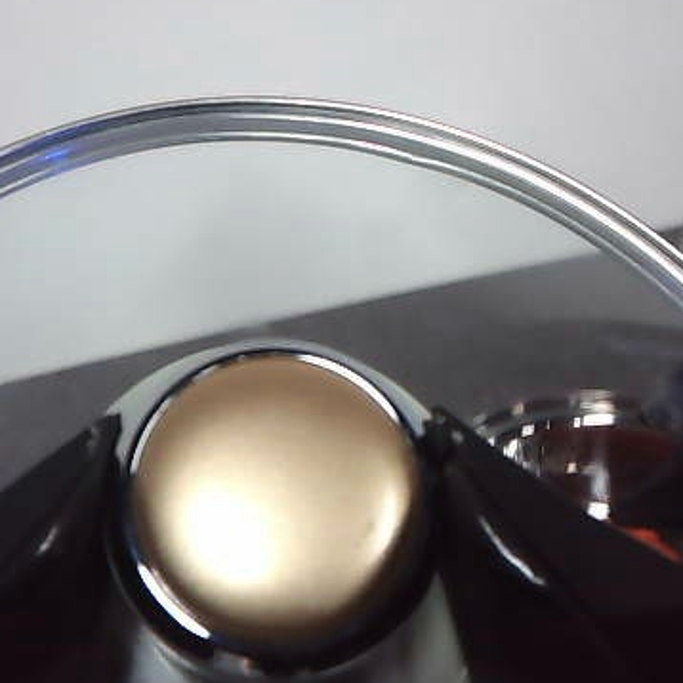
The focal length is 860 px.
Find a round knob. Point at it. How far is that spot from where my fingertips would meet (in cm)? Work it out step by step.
Where the fingertips would meet: at (273, 439), depth ≈ 13.3 cm
Round knob: at (273, 500), depth ≈ 10.8 cm
Ahead = object depth - fingertip depth = 10.8 - 13.3 = -2.5 cm
Right of the fingertips ≈ 0.0 cm
Down from the fingertips ≈ 0.3 cm
Distance = √(ahead² + right² + down²) = √((-2.5)² + 0.0² + 0.3²) = 2.5 cm
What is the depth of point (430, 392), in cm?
75.3
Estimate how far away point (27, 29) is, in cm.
76.4
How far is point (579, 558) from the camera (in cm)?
8.8
